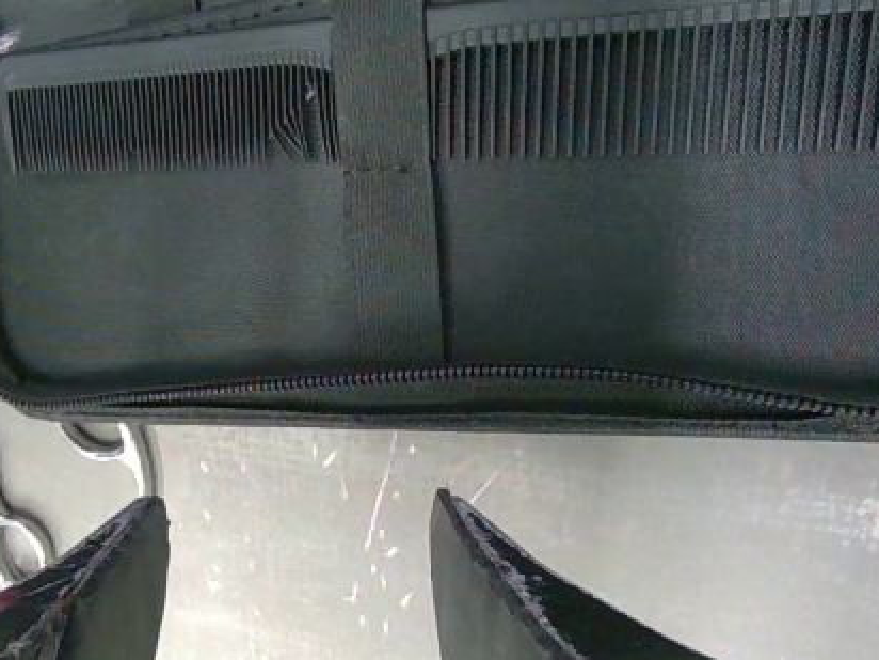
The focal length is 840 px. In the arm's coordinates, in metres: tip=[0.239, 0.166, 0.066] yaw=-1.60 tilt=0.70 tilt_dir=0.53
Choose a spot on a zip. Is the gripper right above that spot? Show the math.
Zip: at (440, 372)
Going straight down, the gripper lands at: (397, 426)
Offset right in the picture ≈ 0.016 m
Offset up in the picture ≈ 0.020 m
Picture right, in the arm's axes = (cos(yaw), sin(yaw)) = (cos(-1.60), sin(-1.60)) = (-0.029, -1.000)
Picture up, in the arm's axes = (-sin(yaw), cos(yaw)) = (1.000, -0.029)
Move = offset right × picture right + offset up × picture up = 0.016 × (-0.029, -1.000) + 0.020 × (1.000, -0.029) = (0.020, -0.017) m
Target = tip + move = (0.239, 0.166) + (0.020, -0.017) = (0.259, 0.149) m
Distance to move = √(0.020² + (-0.017)²) = 0.026 m
Lined up (within 0.02 m)? 0.026 ≥ 0.02, so no
